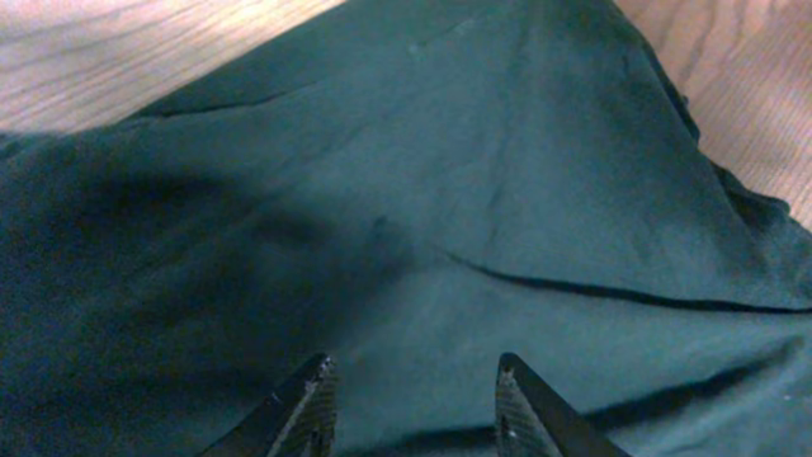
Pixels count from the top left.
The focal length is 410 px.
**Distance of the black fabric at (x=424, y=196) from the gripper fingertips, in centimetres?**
11.0

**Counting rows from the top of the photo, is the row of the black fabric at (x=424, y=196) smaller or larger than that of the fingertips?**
smaller

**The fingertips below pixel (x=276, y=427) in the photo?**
no

